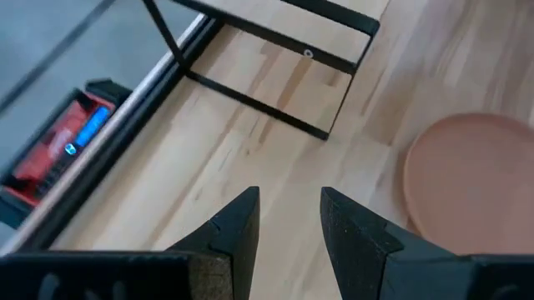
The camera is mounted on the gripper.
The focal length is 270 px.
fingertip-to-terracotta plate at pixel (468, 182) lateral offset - Right: 211 mm
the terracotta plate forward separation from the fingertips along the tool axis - 172 mm
